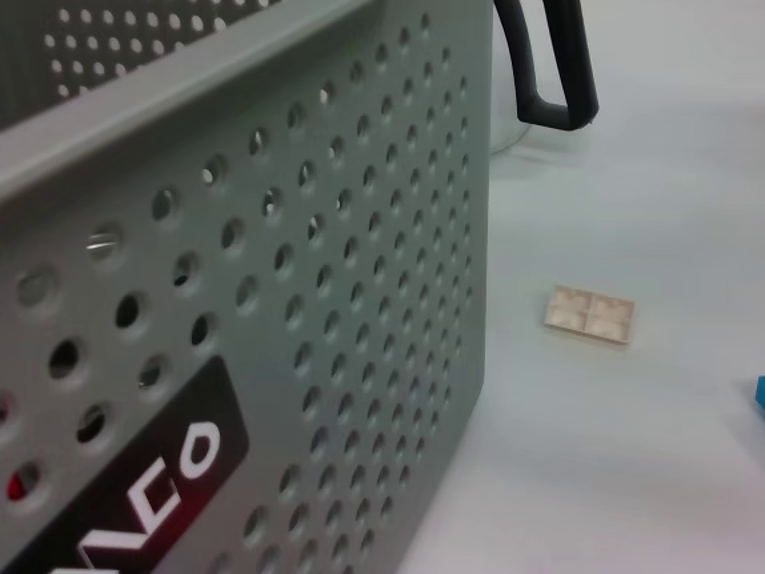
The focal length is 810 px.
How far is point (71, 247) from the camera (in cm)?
9.2
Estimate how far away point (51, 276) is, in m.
0.091
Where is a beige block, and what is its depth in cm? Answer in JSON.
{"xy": [588, 312], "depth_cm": 30.3}
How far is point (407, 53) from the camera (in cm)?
16.2
